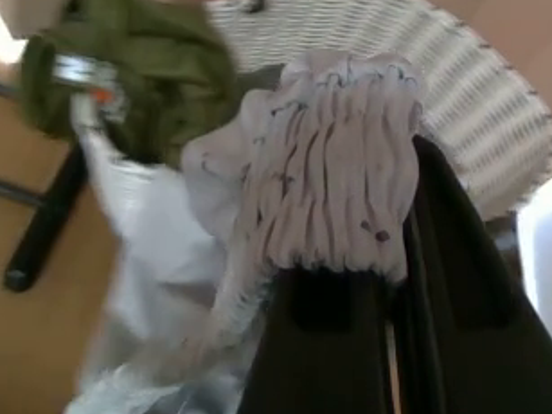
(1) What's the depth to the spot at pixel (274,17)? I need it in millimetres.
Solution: About 589 millimetres
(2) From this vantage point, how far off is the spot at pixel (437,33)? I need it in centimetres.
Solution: About 71.3 centimetres
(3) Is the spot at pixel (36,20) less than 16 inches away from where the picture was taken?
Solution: No
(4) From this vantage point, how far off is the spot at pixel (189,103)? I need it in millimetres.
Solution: About 496 millimetres
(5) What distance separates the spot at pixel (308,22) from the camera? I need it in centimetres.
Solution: About 63.6 centimetres
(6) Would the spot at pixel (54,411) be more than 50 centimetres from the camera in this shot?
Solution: Yes
